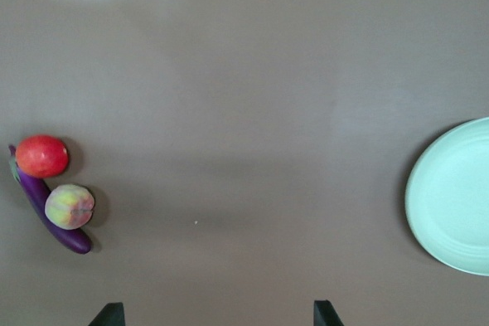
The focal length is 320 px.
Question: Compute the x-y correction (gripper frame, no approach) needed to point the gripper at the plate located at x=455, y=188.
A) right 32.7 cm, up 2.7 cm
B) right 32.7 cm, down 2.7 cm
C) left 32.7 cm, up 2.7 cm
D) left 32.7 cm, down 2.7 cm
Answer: A

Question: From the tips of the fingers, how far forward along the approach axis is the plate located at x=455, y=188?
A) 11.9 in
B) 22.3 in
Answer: A

